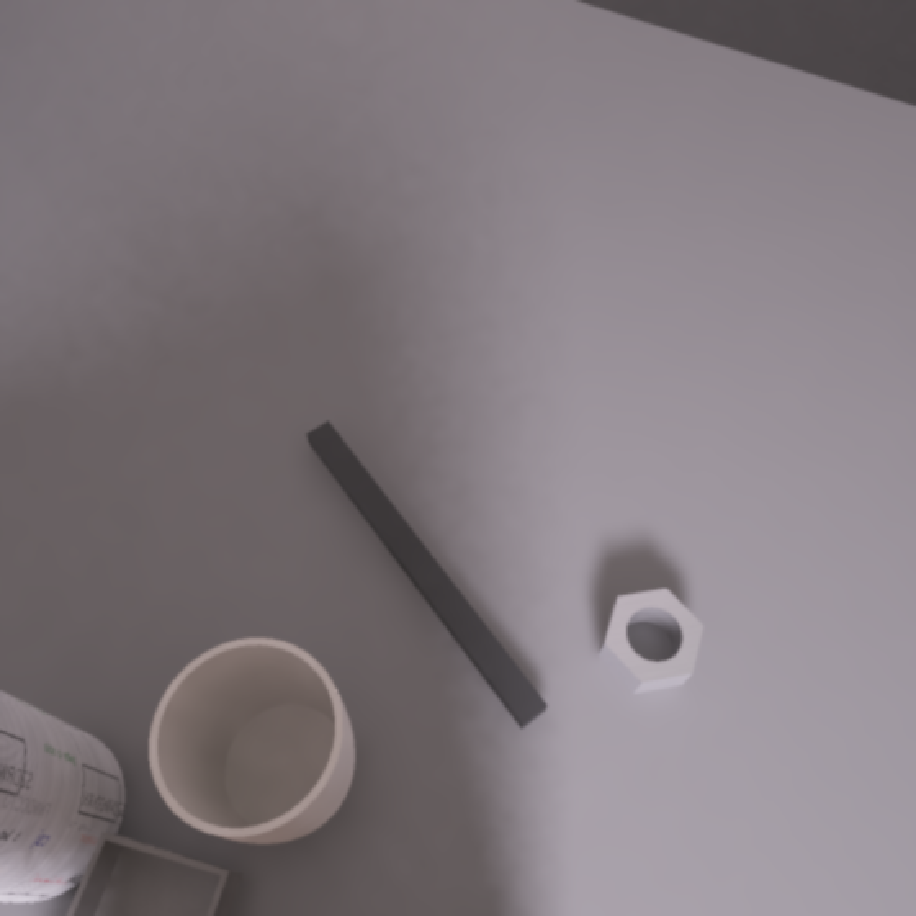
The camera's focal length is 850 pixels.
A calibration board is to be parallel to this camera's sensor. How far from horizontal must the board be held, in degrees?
29 deg

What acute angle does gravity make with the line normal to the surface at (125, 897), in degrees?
0 deg

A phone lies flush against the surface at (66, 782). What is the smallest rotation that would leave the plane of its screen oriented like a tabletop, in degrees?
90 deg

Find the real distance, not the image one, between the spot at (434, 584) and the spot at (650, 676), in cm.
10.3 cm

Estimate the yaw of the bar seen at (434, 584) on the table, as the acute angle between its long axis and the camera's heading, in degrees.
36 deg

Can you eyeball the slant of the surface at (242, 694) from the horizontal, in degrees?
85 deg

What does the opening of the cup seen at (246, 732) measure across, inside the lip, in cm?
6.1 cm

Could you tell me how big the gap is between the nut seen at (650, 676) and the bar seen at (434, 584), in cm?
3.4 cm

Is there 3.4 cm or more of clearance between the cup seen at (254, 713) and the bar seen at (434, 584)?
yes

